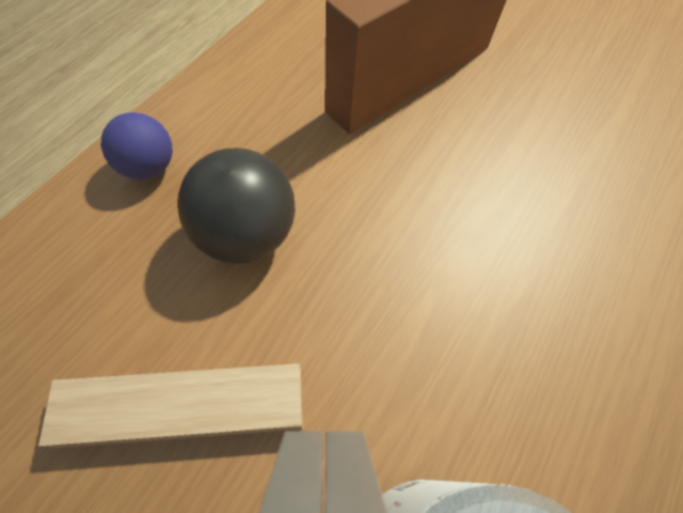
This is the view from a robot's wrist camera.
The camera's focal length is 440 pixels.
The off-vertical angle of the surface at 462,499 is 45°.
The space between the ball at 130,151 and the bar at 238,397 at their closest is 0.126 metres.
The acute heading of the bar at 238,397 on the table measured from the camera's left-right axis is 4°.
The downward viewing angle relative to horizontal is 63°.
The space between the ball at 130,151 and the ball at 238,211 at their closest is 0.035 metres.
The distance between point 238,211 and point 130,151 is 0.097 metres.
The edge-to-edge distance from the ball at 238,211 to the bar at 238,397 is 0.058 metres.
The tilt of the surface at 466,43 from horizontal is 90°.
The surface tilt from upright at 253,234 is 26°.
